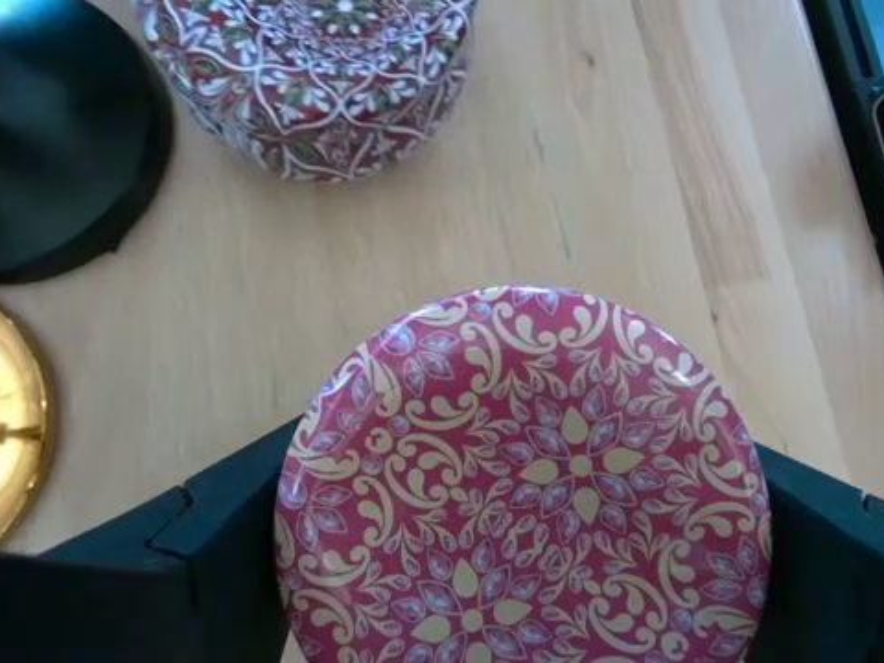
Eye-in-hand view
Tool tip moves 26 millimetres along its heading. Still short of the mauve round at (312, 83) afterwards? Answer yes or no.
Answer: no
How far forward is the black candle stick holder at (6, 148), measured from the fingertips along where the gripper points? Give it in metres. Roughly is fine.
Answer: Something like 0.03 metres.
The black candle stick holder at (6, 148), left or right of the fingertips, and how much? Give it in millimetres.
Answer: 100 millimetres left or so.
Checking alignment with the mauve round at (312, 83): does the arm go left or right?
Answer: That's left.
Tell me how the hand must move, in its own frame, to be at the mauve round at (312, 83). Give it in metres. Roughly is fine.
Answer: Move 0.03 metres left, 0.06 metres up and 0.01 metres forward.
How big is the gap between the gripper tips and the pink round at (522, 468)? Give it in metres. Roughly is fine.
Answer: approx 0.03 metres
